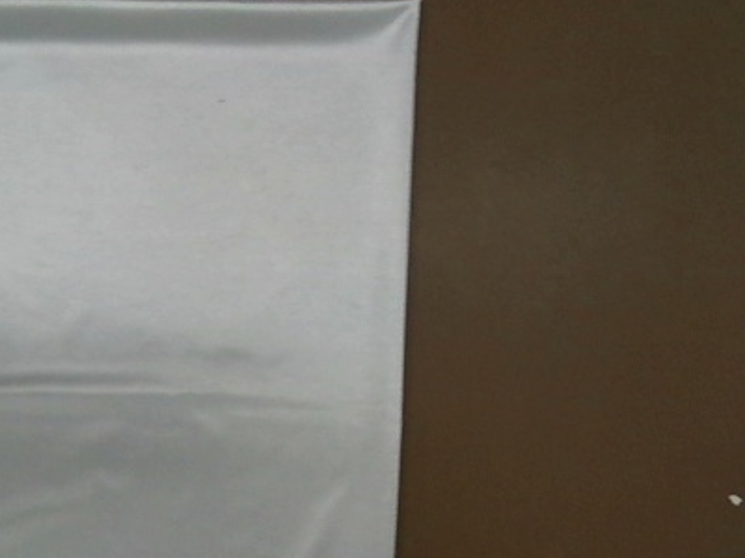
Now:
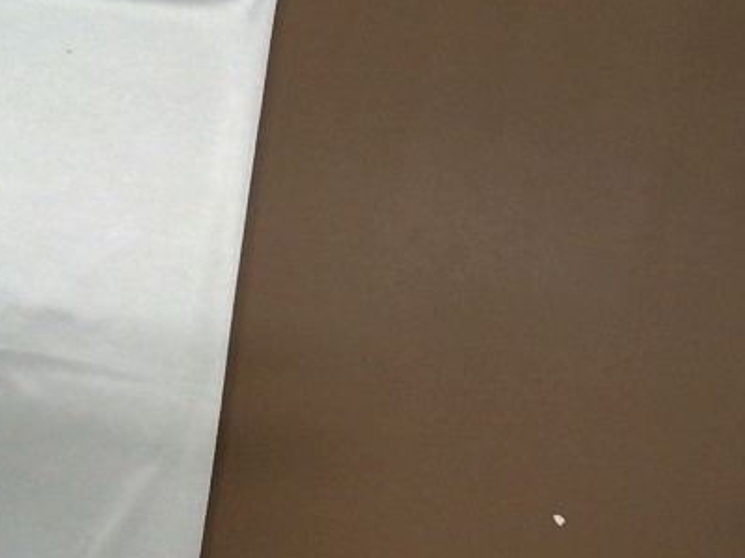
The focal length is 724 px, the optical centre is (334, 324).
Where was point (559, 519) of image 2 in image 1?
[736, 499]
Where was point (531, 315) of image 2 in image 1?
[690, 305]
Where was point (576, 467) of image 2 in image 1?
out of view
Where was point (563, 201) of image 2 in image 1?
[710, 192]
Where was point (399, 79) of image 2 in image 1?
[540, 92]
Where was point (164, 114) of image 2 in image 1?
[318, 151]
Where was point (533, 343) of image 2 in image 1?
[694, 332]
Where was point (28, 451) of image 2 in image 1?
[219, 486]
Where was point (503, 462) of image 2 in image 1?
[676, 449]
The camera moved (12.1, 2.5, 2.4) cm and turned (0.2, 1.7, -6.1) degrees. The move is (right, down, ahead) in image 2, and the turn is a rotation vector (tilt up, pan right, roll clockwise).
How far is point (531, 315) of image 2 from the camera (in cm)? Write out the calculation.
In image 1: (690, 305)
Lens distortion: small
With the camera's turn undone = (690, 305) rotated by (-0.2, -1.7, 6.1) degrees = (664, 344)
Disparity in x = 664 - 531 = 133 px
Pixels from centre = 664 - 334 = 330 px
Depth = (focal length · move right - pixels from centre · move ahead) / disparity = (724 · 12.1 - 330 · 2.4) / 133 = (8760.4 - 792) / 133 = 7968.4 / 133 = 59.9 cm
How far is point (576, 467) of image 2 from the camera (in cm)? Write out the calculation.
In image 1: out of view, so can't triangulate
Depth ≈ 59.7 cm
